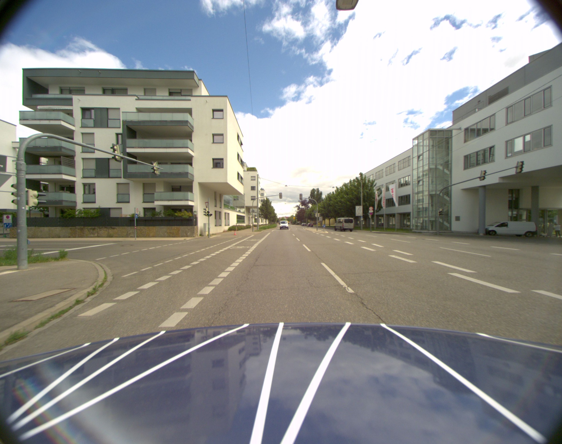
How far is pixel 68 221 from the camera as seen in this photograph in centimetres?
2152

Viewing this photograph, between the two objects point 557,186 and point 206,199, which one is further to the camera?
point 557,186

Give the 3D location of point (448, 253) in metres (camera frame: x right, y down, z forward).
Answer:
(7.51, 1.31, 8.88)

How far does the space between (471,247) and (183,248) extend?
17.3 metres

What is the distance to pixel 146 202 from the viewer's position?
74.9 ft

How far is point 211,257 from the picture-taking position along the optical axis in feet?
32.3

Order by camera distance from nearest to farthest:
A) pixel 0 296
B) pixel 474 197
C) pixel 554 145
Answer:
pixel 0 296, pixel 554 145, pixel 474 197

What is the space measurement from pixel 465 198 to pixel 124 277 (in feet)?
122

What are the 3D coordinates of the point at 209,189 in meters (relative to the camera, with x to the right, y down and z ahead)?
(-9.76, -4.59, 26.38)

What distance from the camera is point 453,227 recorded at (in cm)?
2727

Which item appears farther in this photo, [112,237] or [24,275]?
[112,237]

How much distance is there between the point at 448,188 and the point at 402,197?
1423 centimetres

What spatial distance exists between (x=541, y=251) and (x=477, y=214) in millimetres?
23475

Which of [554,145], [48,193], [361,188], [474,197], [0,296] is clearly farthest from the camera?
[361,188]

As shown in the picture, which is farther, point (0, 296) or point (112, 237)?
point (112, 237)

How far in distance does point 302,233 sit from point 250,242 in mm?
7917

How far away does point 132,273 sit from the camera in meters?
7.01

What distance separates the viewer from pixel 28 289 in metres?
5.16

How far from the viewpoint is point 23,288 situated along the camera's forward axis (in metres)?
5.26

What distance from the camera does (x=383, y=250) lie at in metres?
9.51

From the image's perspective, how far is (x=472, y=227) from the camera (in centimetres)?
2736

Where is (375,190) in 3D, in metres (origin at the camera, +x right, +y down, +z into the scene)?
(19.99, -7.16, 42.33)

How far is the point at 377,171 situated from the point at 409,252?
48048 millimetres
